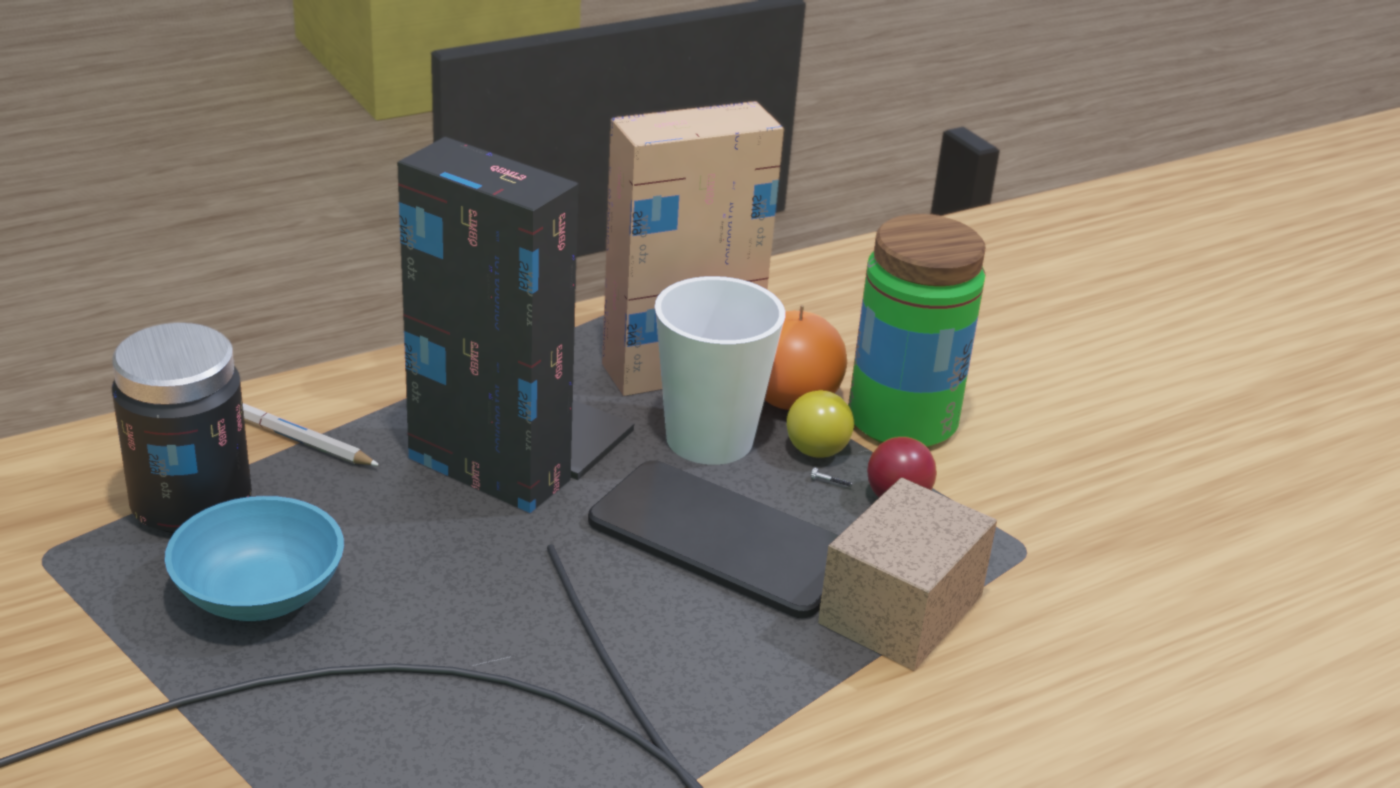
The estimated length of the phone is 13 centimeters.
The span of the ball at (820, 424) from edge to edge is 4 centimeters.
Relative to the camera, the ball at (820, 424) sits at a depth of 99 centimeters.
As far as I can tell, the bolt is 99 centimeters from the camera.
Seen from the camera, the phone lies at a depth of 93 centimeters.
